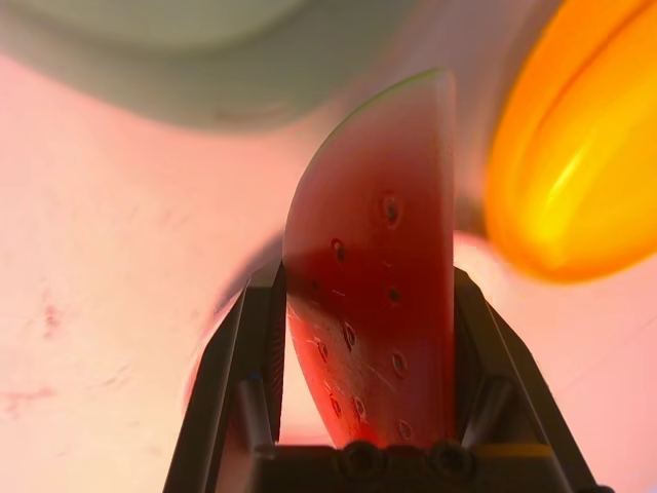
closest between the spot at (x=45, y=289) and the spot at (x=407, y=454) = The spot at (x=407, y=454).
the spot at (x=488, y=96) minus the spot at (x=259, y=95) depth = 0.02 metres.
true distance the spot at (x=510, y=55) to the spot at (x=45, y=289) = 0.21 metres.
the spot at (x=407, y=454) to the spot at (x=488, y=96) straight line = 0.15 metres.
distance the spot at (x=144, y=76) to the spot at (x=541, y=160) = 0.17 metres.
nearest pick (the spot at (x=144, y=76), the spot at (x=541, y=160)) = The spot at (x=144, y=76).
